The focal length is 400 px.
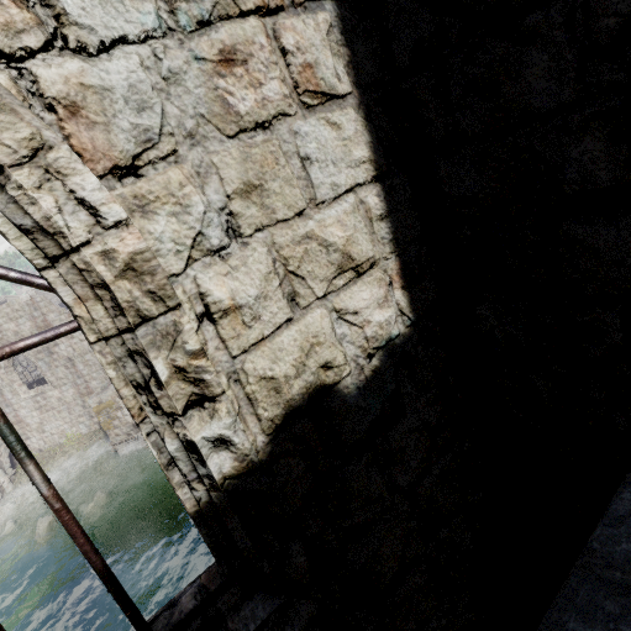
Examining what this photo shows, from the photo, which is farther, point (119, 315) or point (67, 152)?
point (119, 315)

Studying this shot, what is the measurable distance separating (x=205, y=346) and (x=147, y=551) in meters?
19.0

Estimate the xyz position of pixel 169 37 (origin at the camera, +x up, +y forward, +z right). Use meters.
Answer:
(1.05, 1.44, -0.55)

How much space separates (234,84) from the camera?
1598 mm

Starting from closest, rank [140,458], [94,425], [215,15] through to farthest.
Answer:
[215,15] → [140,458] → [94,425]

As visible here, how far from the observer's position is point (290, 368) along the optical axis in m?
1.82

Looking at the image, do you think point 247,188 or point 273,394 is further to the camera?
point 273,394

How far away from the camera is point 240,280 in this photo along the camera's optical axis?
166 centimetres

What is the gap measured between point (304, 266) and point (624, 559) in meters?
1.75

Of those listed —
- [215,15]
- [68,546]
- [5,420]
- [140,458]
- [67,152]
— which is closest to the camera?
[67,152]

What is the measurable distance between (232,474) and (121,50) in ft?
5.49

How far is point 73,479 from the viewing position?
22746mm

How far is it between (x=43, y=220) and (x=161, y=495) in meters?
21.1

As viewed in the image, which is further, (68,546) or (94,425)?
(94,425)

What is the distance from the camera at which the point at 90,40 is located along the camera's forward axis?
1.30 metres

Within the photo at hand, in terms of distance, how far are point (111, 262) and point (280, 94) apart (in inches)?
41.0

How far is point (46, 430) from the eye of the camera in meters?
25.7

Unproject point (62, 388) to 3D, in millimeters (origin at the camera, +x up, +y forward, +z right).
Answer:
(-4737, 25115, -16537)

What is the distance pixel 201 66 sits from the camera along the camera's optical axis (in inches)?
59.8

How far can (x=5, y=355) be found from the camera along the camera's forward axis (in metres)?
1.37

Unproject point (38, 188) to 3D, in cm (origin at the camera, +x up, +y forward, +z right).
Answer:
(41, 123, -90)

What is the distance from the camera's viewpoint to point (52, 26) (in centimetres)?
123

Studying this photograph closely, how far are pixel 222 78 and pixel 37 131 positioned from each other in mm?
740
